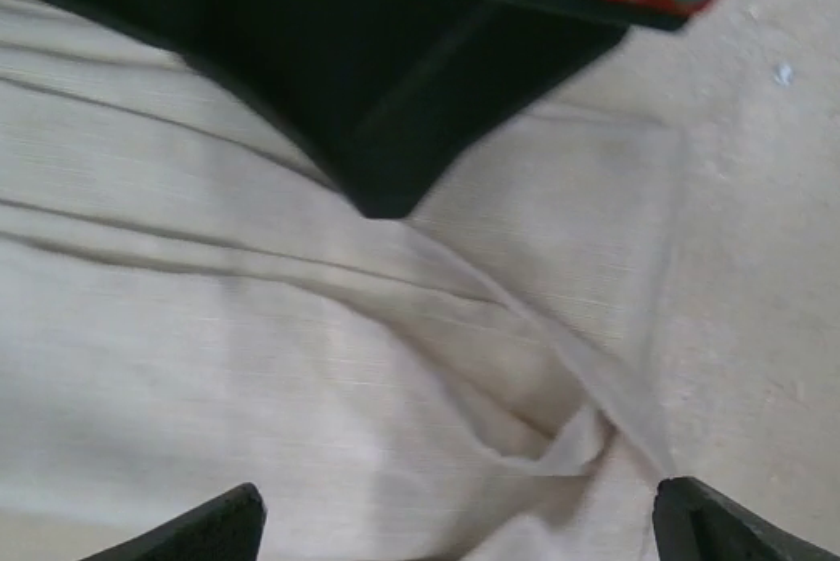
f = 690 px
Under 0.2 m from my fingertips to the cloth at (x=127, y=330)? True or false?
true
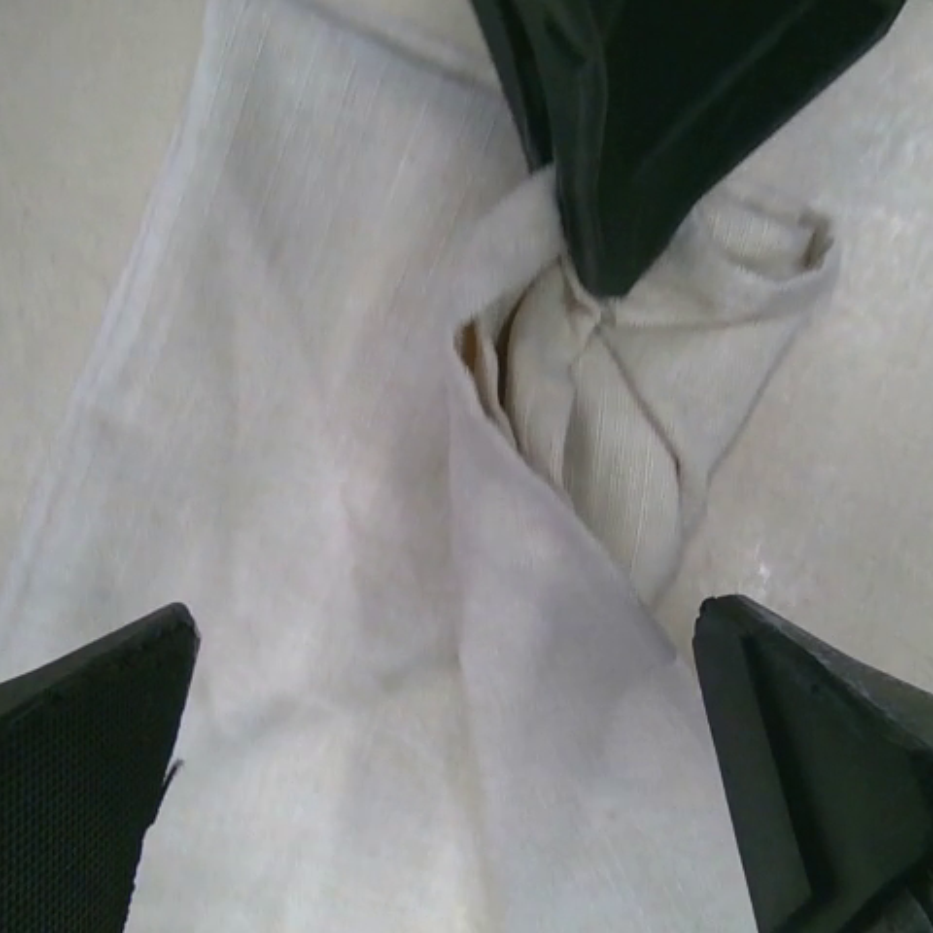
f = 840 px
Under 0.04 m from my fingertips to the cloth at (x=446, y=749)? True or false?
false
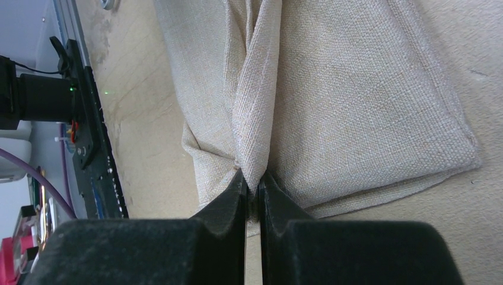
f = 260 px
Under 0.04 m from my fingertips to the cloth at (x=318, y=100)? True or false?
false
